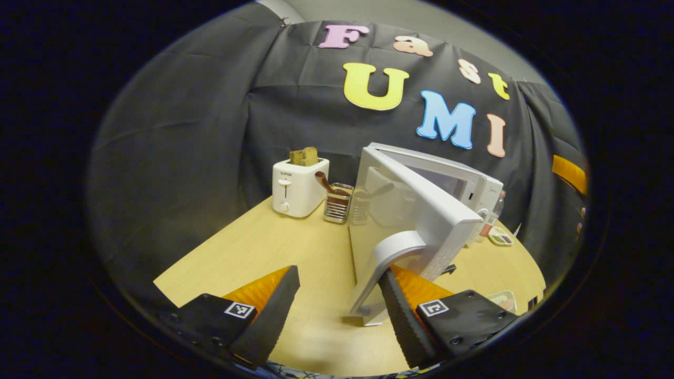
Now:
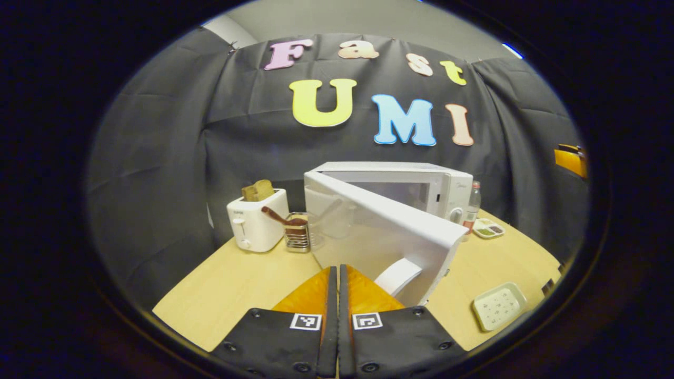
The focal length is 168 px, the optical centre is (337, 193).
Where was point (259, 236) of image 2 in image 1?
[300, 200]
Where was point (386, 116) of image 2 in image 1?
[431, 112]
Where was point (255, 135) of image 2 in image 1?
[303, 105]
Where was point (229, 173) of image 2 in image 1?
[269, 137]
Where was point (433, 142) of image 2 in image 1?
[469, 146]
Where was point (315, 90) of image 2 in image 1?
[368, 74]
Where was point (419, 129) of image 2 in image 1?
[459, 131]
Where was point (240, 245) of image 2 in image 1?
[276, 207]
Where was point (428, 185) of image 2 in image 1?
[466, 183]
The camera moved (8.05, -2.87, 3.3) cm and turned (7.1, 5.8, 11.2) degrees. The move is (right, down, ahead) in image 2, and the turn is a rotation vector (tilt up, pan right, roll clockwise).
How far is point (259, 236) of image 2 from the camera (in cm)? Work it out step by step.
In image 1: (300, 200)
Lens distortion: too large to triangulate
Estimated depth ≈ 44.7 cm
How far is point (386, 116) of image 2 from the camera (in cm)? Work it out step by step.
In image 1: (431, 112)
Lens distortion: too large to triangulate
Estimated depth ≈ 78.7 cm
